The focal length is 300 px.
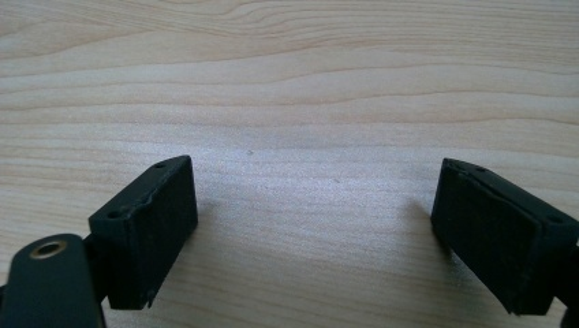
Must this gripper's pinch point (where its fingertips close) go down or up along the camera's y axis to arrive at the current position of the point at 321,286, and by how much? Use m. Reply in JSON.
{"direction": "down", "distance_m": 0.031}

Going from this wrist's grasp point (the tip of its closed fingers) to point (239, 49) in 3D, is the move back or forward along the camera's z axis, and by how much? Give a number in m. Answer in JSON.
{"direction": "forward", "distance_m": 0.025}

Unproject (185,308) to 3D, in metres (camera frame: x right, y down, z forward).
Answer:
(-0.031, 0.043, 0.088)

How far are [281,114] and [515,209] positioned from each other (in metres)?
0.08

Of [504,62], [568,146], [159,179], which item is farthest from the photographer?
[504,62]

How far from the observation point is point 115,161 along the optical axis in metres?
0.11

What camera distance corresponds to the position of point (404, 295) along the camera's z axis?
0.295 ft

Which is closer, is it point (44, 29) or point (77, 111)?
point (77, 111)

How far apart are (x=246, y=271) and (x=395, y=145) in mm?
71

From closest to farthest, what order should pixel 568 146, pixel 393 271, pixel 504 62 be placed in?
1. pixel 393 271
2. pixel 568 146
3. pixel 504 62

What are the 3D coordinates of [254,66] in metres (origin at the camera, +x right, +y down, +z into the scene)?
(-0.015, -0.043, 0.132)

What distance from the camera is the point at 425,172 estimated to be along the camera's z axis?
109 millimetres

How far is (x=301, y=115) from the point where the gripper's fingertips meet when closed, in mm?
28

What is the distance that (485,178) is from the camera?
73mm

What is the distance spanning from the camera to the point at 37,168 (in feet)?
0.36

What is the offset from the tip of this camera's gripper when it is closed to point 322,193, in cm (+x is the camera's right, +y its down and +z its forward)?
(0.3, 0.4, -0.7)

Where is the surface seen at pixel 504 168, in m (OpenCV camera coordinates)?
(0.080, 0.002, 0.110)

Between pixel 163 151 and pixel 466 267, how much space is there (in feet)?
0.37

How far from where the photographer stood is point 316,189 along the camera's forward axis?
4.16 inches

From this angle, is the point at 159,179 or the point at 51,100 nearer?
the point at 159,179

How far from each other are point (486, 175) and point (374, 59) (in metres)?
0.08

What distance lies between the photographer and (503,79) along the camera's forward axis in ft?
0.43

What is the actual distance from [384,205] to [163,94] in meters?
0.10

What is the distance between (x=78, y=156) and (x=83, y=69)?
0.150 ft

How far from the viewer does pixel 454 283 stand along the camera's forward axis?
0.300 ft

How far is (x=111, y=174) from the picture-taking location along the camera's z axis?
0.355 ft
